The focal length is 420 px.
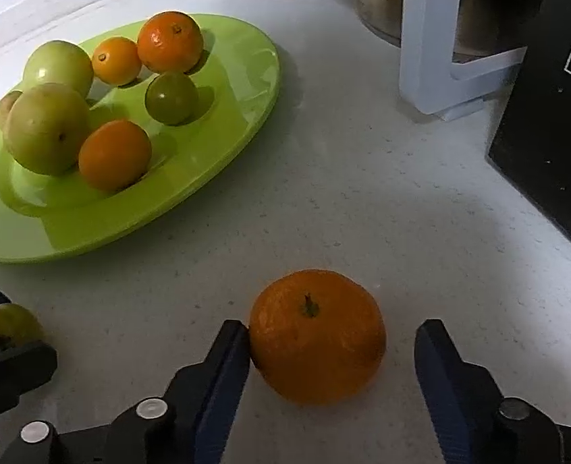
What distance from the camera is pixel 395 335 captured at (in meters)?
0.137

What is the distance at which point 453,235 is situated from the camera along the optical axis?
159mm

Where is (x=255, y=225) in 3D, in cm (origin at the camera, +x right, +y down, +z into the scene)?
(-1.3, -0.3, 17.5)

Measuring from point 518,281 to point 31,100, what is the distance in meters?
0.239

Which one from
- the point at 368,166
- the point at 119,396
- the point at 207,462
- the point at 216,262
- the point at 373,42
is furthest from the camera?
the point at 373,42

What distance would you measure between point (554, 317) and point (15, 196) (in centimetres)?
26.9

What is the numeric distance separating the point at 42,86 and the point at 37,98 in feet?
0.033

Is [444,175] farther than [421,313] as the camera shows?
Yes

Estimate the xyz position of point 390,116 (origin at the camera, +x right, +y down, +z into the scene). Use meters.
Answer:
(0.055, -0.061, 0.208)

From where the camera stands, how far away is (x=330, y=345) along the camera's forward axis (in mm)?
106

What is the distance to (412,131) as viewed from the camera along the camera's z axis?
199 millimetres

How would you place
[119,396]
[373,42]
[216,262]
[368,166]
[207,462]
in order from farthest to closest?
[373,42] > [368,166] > [216,262] > [119,396] > [207,462]

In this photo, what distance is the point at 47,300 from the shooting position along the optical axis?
164mm

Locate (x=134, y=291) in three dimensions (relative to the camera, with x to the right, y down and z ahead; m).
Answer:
(-0.062, 0.024, 0.162)

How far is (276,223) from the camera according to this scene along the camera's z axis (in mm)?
174

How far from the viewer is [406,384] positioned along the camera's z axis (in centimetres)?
12.6

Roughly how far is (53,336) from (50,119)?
10.2 cm

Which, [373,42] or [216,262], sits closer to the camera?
[216,262]

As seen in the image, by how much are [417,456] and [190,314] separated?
94mm

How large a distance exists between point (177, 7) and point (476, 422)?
40.1 centimetres

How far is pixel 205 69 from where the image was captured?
0.801ft

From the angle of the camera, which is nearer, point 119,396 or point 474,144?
point 119,396

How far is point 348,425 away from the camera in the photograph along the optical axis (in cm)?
12.1
